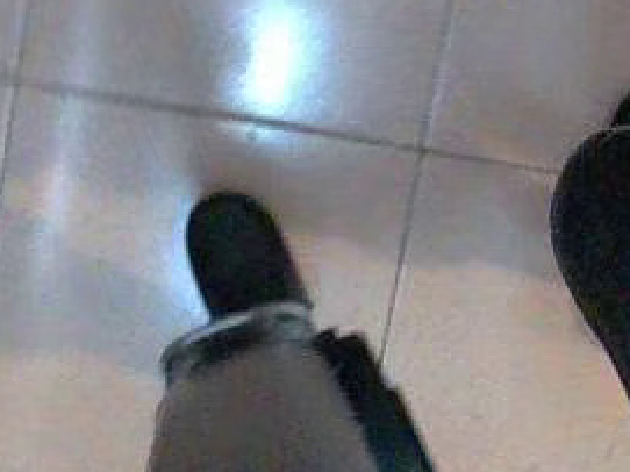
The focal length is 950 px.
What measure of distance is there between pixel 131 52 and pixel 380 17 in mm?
178

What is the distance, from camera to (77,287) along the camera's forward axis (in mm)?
681

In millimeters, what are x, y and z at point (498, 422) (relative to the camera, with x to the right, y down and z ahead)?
(133, 136, 732)

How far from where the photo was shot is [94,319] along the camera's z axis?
0.688 metres

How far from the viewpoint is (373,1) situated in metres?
0.650

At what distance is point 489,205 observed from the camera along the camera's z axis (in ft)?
2.287

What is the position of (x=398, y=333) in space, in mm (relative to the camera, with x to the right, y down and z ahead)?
(59, 70, 712)

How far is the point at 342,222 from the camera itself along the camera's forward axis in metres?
0.687

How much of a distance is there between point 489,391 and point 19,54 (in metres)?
0.424

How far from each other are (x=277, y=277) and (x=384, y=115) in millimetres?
139

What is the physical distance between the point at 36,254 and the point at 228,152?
16.0 cm

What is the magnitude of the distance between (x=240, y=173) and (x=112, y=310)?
5.47 inches

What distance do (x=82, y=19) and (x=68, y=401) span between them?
28.3cm

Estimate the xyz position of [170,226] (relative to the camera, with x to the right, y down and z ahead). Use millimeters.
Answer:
(-107, -7, 679)

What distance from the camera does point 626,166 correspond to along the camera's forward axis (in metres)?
0.100

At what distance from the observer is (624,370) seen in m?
0.098

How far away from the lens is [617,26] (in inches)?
26.46

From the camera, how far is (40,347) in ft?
2.259
